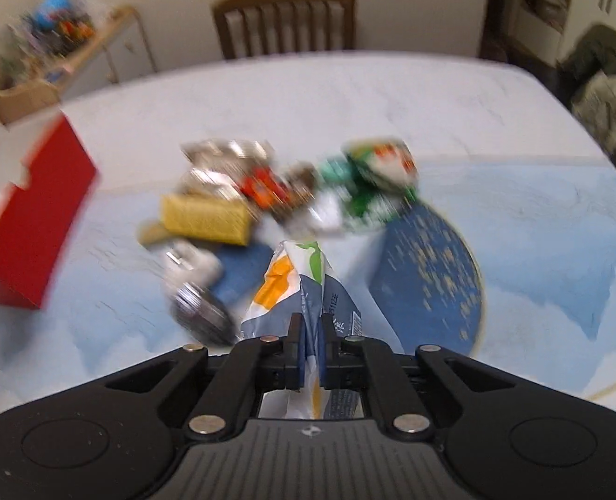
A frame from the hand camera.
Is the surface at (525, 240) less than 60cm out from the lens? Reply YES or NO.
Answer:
YES
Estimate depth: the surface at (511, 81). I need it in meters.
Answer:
about 0.47m
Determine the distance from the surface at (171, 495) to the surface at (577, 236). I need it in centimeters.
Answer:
about 40cm
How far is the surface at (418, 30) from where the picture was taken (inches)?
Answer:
about 41in
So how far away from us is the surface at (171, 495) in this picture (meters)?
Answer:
about 0.04m
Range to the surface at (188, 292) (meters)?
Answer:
about 0.26m
